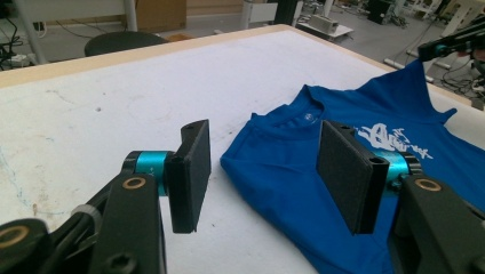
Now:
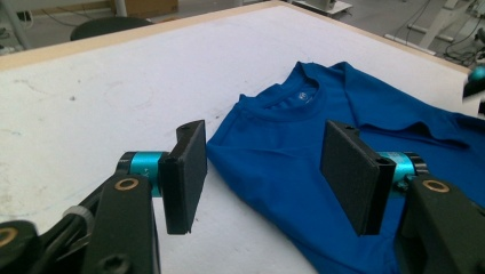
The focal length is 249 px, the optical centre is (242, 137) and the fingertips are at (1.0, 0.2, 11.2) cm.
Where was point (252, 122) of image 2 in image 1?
[262, 139]
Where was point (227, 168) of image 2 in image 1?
[240, 180]
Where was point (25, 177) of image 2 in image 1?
[59, 179]
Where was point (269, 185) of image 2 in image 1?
[279, 197]
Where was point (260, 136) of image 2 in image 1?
[270, 152]
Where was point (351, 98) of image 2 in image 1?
[353, 120]
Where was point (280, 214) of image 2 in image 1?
[289, 223]
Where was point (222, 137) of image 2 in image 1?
[235, 151]
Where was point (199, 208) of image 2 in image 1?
[215, 215]
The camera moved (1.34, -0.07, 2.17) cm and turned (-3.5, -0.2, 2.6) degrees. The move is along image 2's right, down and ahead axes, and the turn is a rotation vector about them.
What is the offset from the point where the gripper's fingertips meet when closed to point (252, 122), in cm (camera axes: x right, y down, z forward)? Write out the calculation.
Same point in image 1: (262, 139)
Lens distortion: small
Corrected for the turn = (262, 139) rotated by (3.5, 0.2, -2.6) degrees = (263, 123)
Shift in x = 263 - 252 = 11 px
Pixels from centre = 263 - 242 = 21 px
Depth = (focal length * move right - pixels from centre * move ahead) / shift = (249 * 1.34 - 21 * 2.17) / 11 = (333.66 - 45.57) / 11 = 288.09 / 11 = 26.2 cm
Right of the camera = (x - centre x) * depth / focal length = (252 - 242) * 26.2 / 249 = 1.1 cm
Down from the camera = (y - centre y) * depth / focal length = (122 - 137) * 26.2 / 249 = -1.6 cm
Offset = (right, down, depth) - fingertips = (1.1, -1.6, 26.2) - (1.0, 0.2, 11.2) = (0.1, -1.8, 15.0) cm
Between the fingers? no
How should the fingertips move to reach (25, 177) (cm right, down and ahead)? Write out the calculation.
Same point in image 1: (59, 179)
Lens distortion: small
Corrected for the turn = (59, 179) rotated by (3.5, 0.2, -2.6) degrees = (64, 172)
Shift in x = 64 - 25 = 39 px
Pixels from centre = 64 - 242 = -178 px
Depth = (focal length * move right - pixels from centre * move ahead) / shift = (249 * 1.34 - (-178) * 2.17) / 39 = (333.66 - (-386.26)) / 39 = 719.92 / 39 = 18.5 cm
Right of the camera ~ -16.3 cm
Down from the camera ~ 3.0 cm
Offset = (right, down, depth) - fingertips = (-16.3, 3.0, 18.5) - (1.0, 0.2, 11.2) = (-17.3, 2.8, 7.3) cm
Between the fingers? no
